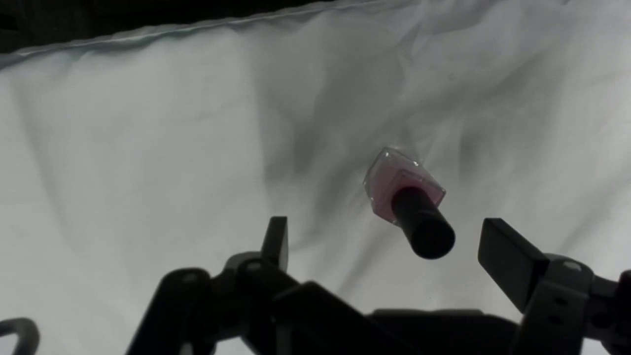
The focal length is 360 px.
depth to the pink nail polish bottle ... 180 millimeters
